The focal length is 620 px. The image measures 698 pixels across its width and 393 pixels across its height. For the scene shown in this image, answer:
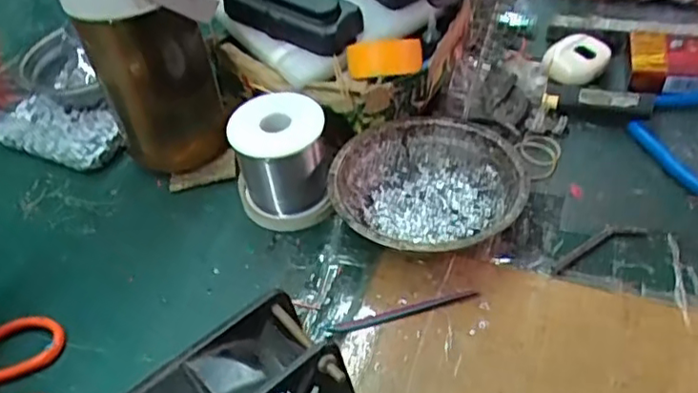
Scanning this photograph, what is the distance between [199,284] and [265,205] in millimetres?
76

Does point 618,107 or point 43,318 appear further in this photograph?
point 618,107

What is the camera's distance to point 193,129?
1.570ft

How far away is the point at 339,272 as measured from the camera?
1.359ft

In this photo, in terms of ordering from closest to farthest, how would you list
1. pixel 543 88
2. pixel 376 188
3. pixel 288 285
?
pixel 288 285
pixel 376 188
pixel 543 88

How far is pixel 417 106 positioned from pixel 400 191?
6.9 centimetres

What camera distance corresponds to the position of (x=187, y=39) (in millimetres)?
438

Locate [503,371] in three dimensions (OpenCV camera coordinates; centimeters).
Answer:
(8.8, 9.9, 35.3)

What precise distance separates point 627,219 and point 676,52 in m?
0.184

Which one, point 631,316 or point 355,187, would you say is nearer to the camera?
point 631,316

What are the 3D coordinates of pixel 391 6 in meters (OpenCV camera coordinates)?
(0.034, -0.152, 0.499)

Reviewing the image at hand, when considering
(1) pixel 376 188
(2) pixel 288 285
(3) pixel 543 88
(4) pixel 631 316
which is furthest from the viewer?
(3) pixel 543 88

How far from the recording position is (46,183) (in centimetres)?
50.3

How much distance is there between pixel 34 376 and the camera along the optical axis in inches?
14.94

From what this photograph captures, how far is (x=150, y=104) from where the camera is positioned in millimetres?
463

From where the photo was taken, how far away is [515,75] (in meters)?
0.523

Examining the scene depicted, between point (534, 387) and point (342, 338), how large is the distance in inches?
4.44

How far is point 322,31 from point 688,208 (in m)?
0.283

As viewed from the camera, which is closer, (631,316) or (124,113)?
(631,316)

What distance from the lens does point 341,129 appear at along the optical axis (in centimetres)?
46.2

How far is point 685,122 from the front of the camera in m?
0.481

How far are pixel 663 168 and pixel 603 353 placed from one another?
0.171 meters

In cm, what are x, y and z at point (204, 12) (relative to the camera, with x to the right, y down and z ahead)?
(-9.7, -12.4, 42.0)
